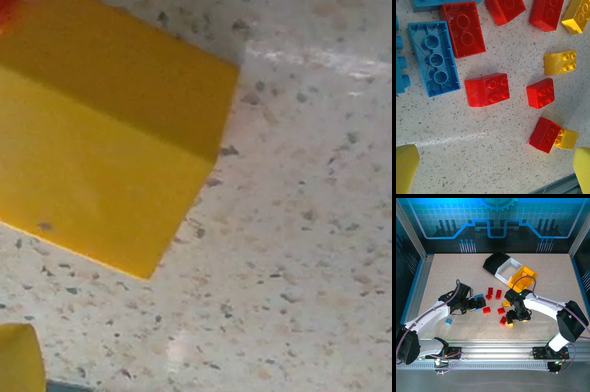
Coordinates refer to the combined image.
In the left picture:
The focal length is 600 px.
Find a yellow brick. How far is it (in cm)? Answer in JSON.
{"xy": [87, 148], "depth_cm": 9.3}
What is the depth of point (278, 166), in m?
0.131
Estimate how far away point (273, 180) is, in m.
0.133
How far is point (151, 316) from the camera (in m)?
0.161
